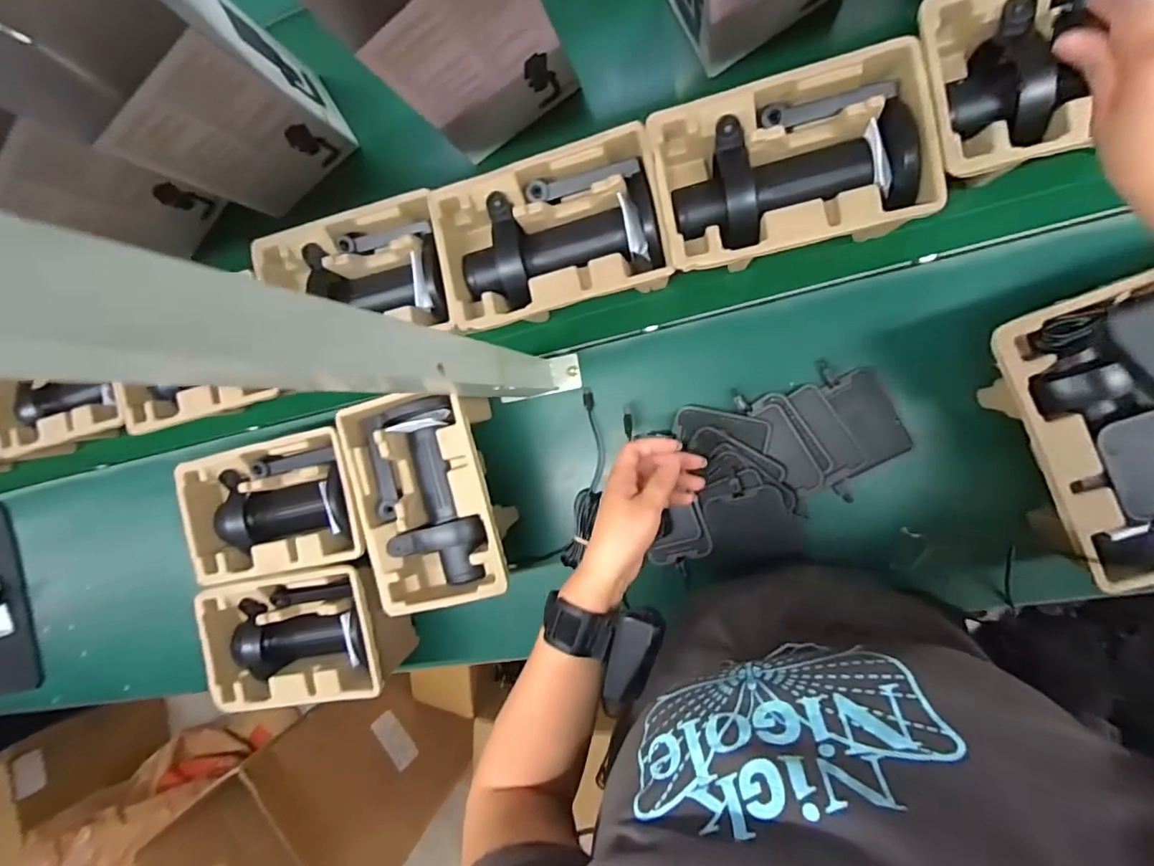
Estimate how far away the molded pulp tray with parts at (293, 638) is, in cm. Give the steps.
Edge pixels: (203, 659), (412, 623)
Real span ≈ 24.7 cm
Span in the image = √((412 - 203)² + (659 - 623)²) = 212 px
Focal length ≈ 550 px
Distance = focal length × real span / span in the image = 550 × 24.7 / 212 = 64.1 cm
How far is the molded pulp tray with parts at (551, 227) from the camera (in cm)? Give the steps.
Edge pixels: (439, 259), (654, 202)
Real span ≈ 22.1 cm
Span in the image = √((654 - 439)² + (259 - 202)²) = 222 px
Distance = focal length × real span / span in the image = 550 × 22.1 / 222 = 54.8 cm
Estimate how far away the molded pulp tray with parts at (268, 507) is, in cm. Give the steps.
Edge pixels: (183, 531), (353, 493)
Real span ≈ 20.5 cm
Span in the image = √((353 - 183)² + (531 - 493)²) = 174 px
Distance = focal length × real span / span in the image = 550 × 20.5 / 174 = 64.8 cm
